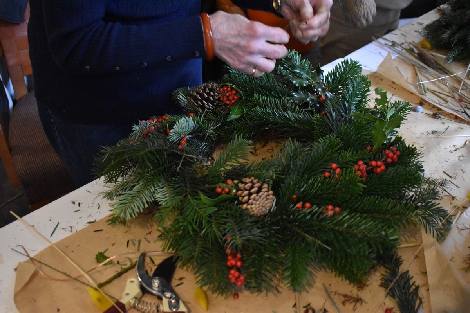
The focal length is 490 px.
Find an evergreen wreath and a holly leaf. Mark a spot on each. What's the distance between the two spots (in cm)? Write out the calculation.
Evergreen wreath: pixel (282, 192), depth ≈ 68.4 cm
Holly leaf: pixel (215, 200), depth ≈ 66.4 cm
Gap across the image ≈ 9.4 cm
Depth gap = 68.4 - 66.4 = 2.0 cm
Total distance = sqrt(gap across the image^2 + depth gap^2) = sqrt(9.4^2 + 2.0^2) = 9.6 cm
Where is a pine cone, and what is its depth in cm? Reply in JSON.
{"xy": [255, 196], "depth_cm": 66.1}
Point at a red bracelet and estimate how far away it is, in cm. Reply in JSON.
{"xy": [207, 36], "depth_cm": 78.9}
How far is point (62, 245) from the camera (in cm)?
70.3
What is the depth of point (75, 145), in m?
1.01
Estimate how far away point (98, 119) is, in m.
0.95
